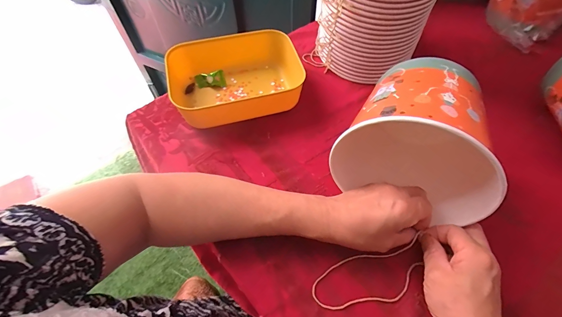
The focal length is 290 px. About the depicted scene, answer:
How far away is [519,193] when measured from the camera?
360mm

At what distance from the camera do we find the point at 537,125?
42.7 cm

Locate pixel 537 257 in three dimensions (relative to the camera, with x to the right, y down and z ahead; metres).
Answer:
(0.300, 0.115, 0.323)

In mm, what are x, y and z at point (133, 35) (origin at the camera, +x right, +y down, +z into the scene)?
(-559, -470, 1111)

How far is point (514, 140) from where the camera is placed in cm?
41.6

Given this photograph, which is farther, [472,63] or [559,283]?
[472,63]

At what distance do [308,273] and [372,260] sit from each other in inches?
2.95

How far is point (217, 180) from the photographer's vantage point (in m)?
0.323

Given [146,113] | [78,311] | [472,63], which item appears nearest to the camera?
[78,311]

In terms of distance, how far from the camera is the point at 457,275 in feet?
0.847

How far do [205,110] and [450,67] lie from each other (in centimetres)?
30.2

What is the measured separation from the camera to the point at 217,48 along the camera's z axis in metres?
0.473

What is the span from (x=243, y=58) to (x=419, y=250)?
397mm

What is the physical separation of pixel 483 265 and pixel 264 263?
21.7 centimetres

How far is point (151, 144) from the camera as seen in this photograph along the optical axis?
1.389 feet

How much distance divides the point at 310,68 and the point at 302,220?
0.999ft

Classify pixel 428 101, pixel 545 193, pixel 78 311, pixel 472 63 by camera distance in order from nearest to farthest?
pixel 78 311
pixel 428 101
pixel 545 193
pixel 472 63

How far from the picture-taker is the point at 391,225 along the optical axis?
11.04 inches

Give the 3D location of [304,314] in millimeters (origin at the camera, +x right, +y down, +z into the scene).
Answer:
(25, 165, 303)

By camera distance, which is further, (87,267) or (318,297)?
(318,297)

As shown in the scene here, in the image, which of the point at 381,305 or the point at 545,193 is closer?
the point at 381,305

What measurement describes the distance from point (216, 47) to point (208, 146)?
0.561ft

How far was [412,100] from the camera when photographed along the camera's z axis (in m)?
0.261
